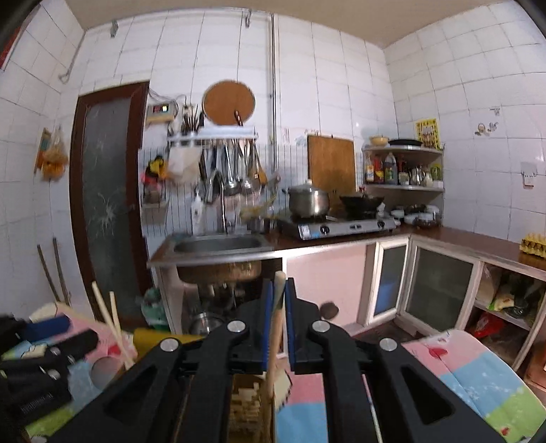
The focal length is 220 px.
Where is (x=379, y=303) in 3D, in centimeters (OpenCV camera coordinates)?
(72.8, 55.5, 128.8)

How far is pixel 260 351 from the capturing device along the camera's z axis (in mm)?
69

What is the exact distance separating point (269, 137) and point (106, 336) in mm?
1476

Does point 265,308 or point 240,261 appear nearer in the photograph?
point 265,308

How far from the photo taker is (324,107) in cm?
158.6

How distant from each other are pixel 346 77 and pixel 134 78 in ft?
5.882

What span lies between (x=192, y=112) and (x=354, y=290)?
5.169 feet

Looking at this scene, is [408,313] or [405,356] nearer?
[405,356]

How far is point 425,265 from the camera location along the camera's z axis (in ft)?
3.786

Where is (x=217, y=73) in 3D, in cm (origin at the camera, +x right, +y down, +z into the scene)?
(-40.9, -109.1, 130.6)

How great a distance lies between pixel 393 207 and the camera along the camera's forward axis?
1837mm

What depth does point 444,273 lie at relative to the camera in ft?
3.271

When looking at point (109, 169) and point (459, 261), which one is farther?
point (109, 169)

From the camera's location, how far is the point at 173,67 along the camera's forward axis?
3.917ft

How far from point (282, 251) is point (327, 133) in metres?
1.123

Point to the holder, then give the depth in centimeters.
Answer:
[246,395], 15.3 centimeters

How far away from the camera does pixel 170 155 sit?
1.155 metres

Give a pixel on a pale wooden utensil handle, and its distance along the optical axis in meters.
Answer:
(277, 324), 0.108 meters

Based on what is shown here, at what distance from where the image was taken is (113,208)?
1.243 m
